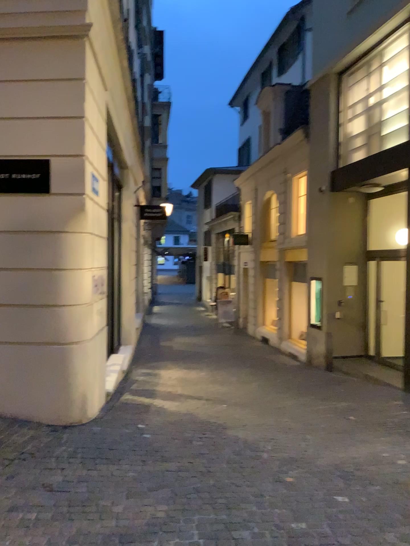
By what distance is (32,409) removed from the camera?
4598 mm

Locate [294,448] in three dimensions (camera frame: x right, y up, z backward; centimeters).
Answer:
(87, -174, -434)

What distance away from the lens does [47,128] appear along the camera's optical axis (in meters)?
4.56

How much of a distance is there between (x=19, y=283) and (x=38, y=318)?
402 mm

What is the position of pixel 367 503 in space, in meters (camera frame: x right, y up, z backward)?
(1.13, -1.64, -3.14)

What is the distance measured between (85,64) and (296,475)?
4.29m

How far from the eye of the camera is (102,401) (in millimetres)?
4980

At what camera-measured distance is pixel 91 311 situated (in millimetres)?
4750

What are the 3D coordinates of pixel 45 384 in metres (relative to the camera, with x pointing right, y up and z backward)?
(-1.62, -1.19, -4.60)

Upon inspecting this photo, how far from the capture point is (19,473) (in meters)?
3.39

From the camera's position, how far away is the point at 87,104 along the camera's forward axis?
14.9 ft

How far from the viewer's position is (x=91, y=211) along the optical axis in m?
4.62

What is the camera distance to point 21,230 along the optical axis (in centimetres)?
461

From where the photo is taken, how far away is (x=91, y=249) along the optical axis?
15.4ft

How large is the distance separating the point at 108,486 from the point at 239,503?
94 cm

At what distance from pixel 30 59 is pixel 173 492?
4.22m

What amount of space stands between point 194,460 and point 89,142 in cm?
317
